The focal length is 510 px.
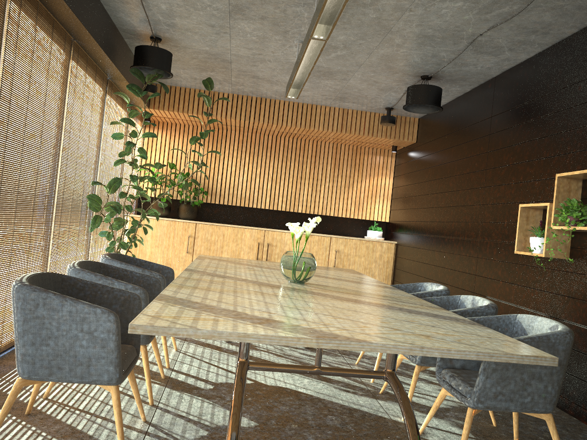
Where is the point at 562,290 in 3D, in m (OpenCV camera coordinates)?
(2.46, 0.65, 4.65)

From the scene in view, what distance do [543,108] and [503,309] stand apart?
218cm

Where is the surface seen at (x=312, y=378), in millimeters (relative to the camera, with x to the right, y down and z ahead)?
(171, 1454, 4663)

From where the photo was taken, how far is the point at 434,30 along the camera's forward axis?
515 centimetres

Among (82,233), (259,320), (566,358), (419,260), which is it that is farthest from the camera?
(419,260)

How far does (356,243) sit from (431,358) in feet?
18.3

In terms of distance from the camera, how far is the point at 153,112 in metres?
8.75

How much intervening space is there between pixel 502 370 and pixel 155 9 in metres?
4.75

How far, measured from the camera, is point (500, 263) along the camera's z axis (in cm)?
576

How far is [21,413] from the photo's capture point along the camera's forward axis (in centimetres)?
326

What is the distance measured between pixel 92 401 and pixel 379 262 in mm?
6628

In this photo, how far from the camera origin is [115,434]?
309 centimetres

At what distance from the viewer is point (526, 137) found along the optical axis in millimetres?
5501

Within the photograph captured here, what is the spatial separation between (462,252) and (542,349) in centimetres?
385

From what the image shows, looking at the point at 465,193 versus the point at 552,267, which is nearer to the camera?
the point at 552,267

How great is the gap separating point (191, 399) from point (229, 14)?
150 inches

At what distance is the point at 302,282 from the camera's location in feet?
13.1

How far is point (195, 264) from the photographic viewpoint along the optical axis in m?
4.68

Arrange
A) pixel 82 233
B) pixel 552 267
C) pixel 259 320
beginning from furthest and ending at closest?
1. pixel 82 233
2. pixel 552 267
3. pixel 259 320

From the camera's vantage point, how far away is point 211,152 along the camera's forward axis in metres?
7.15

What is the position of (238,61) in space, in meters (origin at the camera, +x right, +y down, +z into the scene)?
(-0.74, -2.13, 6.81)

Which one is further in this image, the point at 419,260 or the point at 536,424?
the point at 419,260

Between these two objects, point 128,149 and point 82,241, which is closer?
point 82,241
